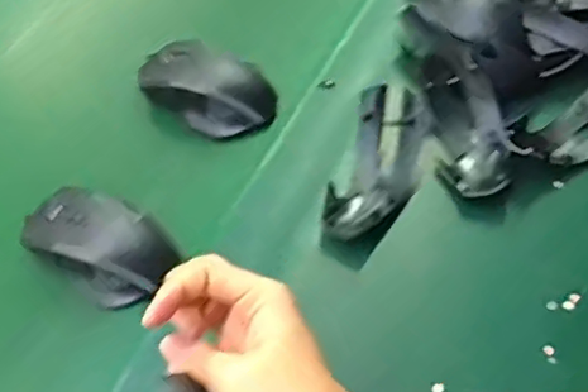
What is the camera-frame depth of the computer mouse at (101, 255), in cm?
56.9
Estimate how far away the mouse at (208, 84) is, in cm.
64.5
